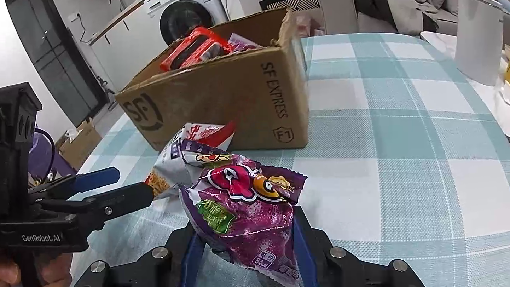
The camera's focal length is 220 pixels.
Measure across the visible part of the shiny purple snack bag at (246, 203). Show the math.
Physical size ≈ 5.3 cm
Opposite edges: (230, 260), (259, 163)
Size in pixels = √((259 - 230)² + (260 - 163)²) = 101 px
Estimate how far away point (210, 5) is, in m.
1.179
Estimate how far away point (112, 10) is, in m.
1.825
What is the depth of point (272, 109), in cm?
16.3
